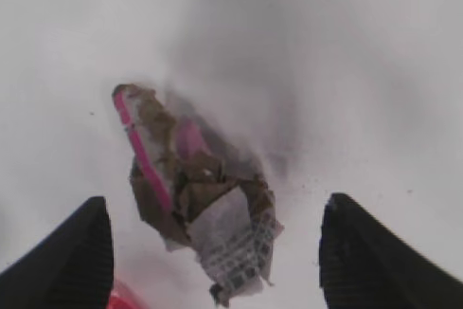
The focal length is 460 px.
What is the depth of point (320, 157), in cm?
14.1
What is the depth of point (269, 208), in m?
0.127
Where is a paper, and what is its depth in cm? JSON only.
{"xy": [198, 196], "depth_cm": 11.8}
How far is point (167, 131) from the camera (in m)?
0.117
